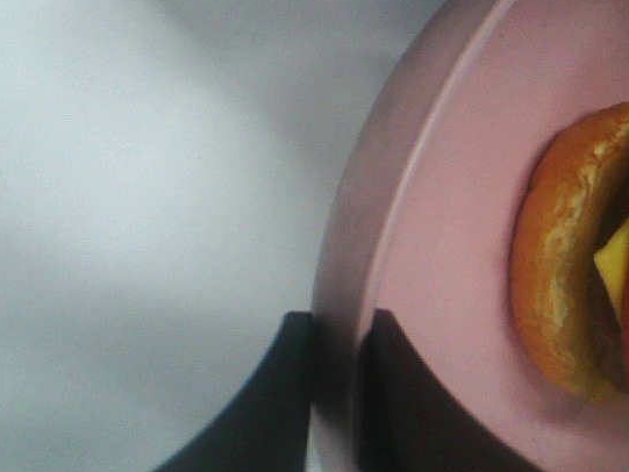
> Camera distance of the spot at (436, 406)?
approx. 0.083m
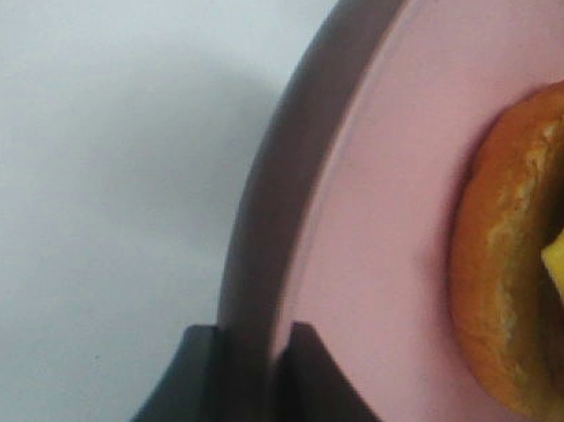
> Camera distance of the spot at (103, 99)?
approx. 0.291m
